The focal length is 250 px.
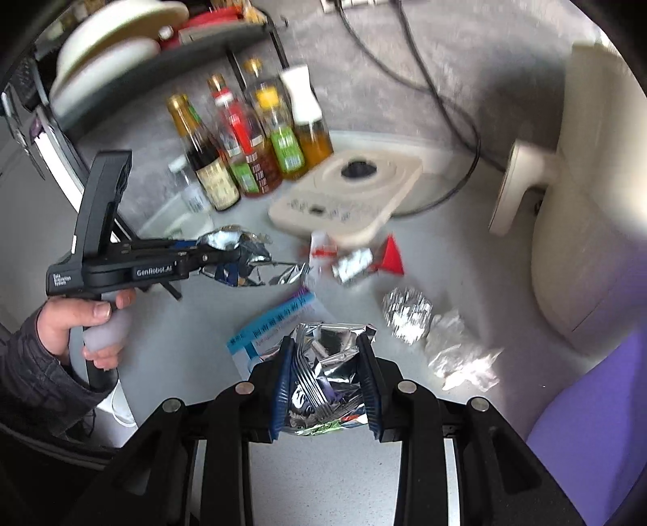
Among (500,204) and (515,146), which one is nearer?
(515,146)

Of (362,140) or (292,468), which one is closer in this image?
(292,468)

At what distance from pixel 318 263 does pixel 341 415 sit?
0.642 ft

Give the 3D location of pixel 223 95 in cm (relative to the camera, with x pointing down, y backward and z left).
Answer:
(-29.7, -30.2, 16.5)

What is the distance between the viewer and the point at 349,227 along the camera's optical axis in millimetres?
283

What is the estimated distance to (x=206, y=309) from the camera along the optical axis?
0.301 m

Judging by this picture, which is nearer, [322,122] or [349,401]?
[349,401]

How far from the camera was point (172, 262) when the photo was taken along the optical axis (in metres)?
0.153

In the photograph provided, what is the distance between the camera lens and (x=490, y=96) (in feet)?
0.688

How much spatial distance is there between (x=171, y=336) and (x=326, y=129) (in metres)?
0.428

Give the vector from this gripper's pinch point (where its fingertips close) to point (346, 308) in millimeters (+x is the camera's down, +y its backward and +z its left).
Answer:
(-5, -122, -22)

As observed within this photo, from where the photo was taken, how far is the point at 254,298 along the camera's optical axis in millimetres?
290

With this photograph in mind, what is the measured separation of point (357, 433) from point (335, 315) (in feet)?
0.385

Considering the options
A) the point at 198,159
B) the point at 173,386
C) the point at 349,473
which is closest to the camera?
the point at 349,473

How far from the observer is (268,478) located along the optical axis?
15.9 centimetres

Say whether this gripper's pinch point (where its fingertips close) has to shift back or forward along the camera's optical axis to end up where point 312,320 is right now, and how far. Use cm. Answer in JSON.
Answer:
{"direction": "forward", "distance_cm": 9.7}

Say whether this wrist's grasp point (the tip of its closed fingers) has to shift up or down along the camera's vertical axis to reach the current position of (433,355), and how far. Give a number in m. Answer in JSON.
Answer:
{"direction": "down", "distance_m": 0.027}

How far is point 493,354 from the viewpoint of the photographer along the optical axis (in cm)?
17.7

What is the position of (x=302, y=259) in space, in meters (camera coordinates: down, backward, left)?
(-0.023, -0.311, 0.027)

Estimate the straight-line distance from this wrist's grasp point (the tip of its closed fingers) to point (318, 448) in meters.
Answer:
0.114

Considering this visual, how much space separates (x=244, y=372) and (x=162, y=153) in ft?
1.513

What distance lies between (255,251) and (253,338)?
8.4 cm

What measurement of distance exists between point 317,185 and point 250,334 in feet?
0.801

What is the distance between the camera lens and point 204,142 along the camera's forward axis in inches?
13.93

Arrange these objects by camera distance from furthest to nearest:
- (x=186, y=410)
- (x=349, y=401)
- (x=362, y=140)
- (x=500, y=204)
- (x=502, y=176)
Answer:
(x=362, y=140), (x=502, y=176), (x=500, y=204), (x=349, y=401), (x=186, y=410)

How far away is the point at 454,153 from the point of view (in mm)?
311

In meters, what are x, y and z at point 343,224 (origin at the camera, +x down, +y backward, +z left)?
(-0.063, -0.290, -0.023)
